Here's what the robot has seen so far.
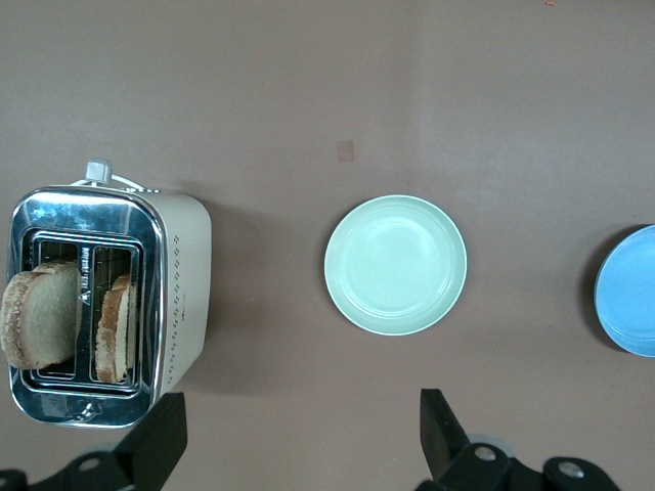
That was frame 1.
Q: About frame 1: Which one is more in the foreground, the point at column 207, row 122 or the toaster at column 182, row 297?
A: The toaster at column 182, row 297.
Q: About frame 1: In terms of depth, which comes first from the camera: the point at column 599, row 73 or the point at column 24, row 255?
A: The point at column 24, row 255.
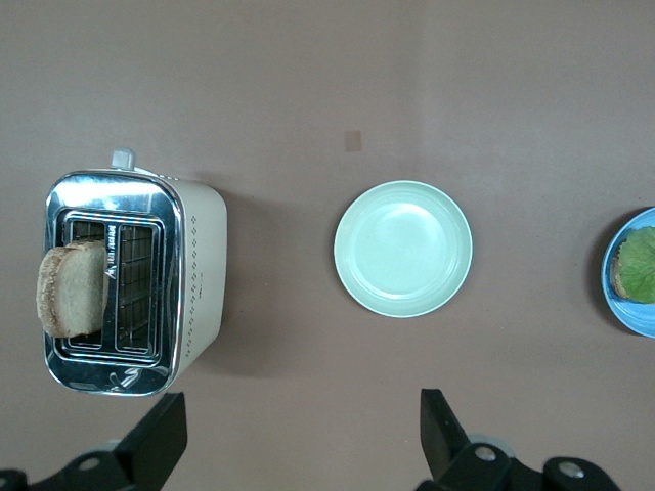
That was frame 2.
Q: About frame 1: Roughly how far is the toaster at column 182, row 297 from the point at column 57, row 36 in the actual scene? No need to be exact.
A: 0.40 m.
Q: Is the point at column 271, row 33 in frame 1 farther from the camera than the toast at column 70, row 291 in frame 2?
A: Yep.
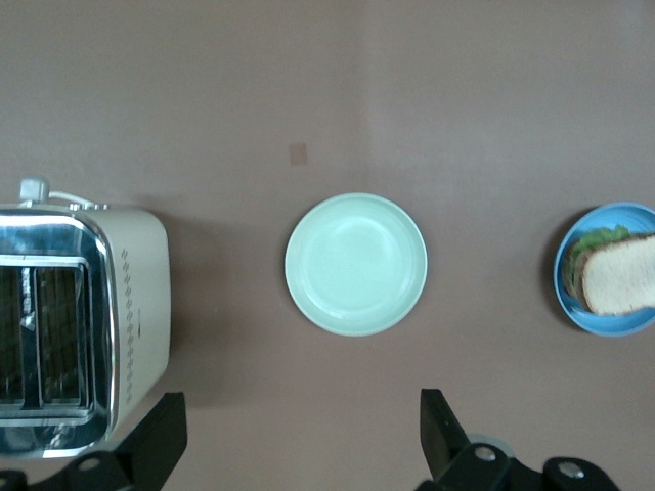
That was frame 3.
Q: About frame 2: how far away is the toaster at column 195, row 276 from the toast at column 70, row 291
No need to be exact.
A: 0.13 m.
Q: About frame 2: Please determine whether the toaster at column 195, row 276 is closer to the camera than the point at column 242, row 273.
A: Yep.
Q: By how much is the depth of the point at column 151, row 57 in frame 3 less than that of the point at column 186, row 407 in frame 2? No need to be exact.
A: 0.10 m.
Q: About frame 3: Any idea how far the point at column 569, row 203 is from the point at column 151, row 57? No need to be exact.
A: 0.63 m.
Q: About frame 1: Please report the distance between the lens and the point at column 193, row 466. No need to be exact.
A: 0.61 m.
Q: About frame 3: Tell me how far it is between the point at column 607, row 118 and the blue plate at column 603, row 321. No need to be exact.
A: 0.30 m.
